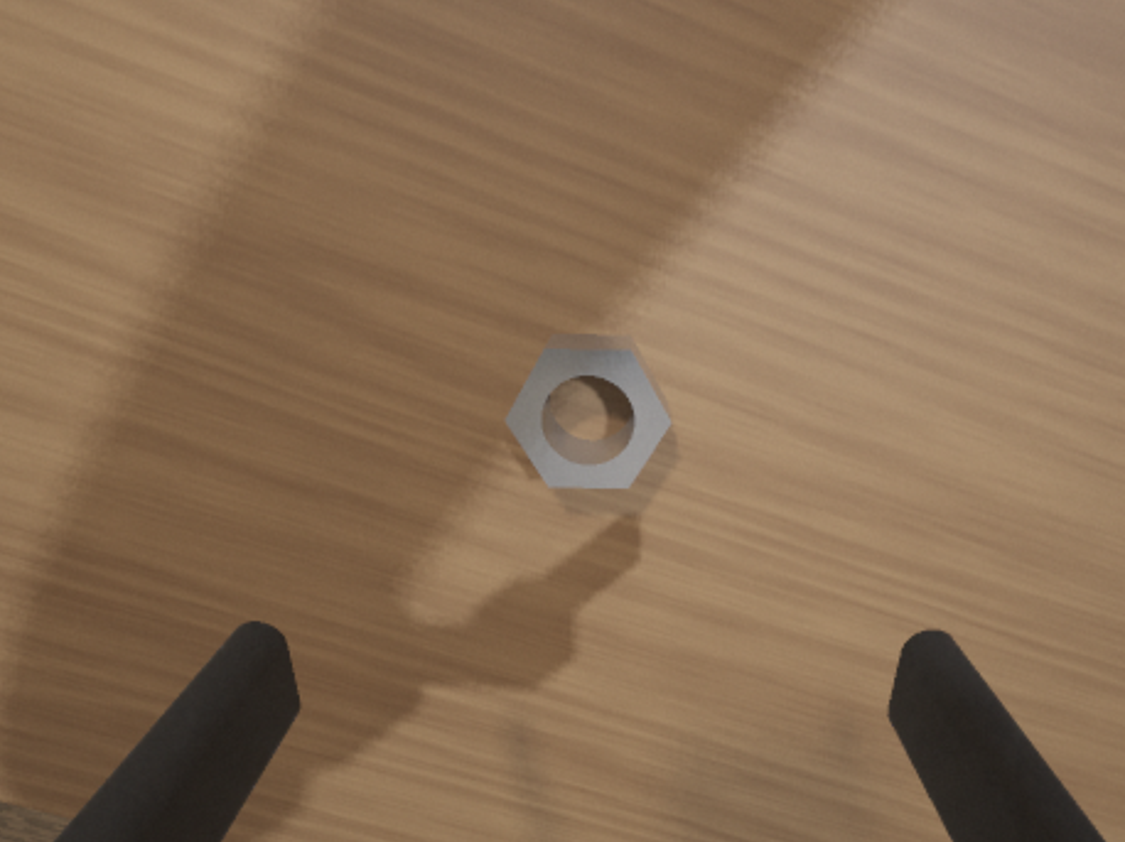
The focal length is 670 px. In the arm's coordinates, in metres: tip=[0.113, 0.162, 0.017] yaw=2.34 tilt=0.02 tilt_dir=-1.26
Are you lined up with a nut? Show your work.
Nut: at (576, 452)
Where the gripper would land: (611, 434)
Gap right in the picture: about -0.010 m
Gap up in the picture: about -0.002 m
Picture right, in the arm's axes = (cos(yaw), sin(yaw)) = (cos(2.34), sin(2.34)) = (-0.696, 0.718)
Picture up, in the arm's axes = (-sin(yaw), cos(yaw)) = (-0.718, -0.696)
Move = gap right * picture right + gap up * picture up = -0.010 * (-0.696, 0.718) + (-0.002) * (-0.718, -0.696) = (0.008, -0.006) m
New position = tip + move = (0.113, 0.162) + (0.008, -0.006) = (0.121, 0.156) m
Distance to move = sqrt(0.008^2 + (-0.006)^2) = 0.010 m
Lined up (within 0.02 m)? 0.010 < 0.02, so yes
